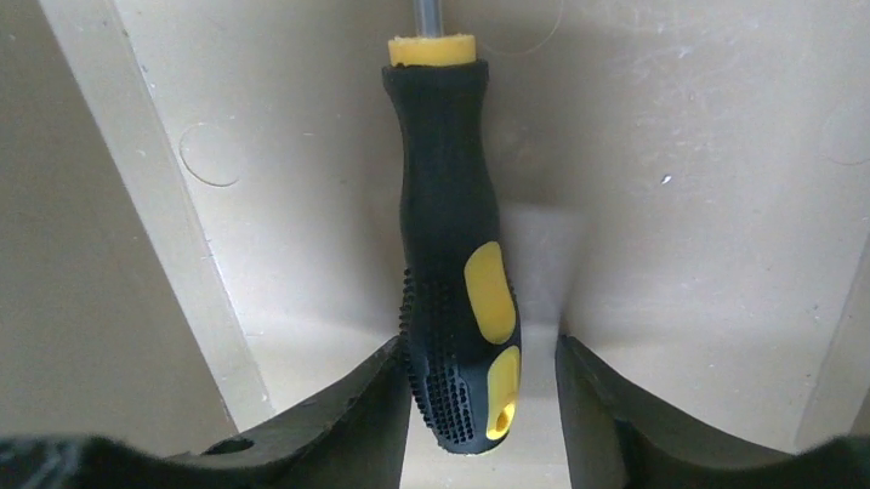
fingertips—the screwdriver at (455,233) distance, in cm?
5.0
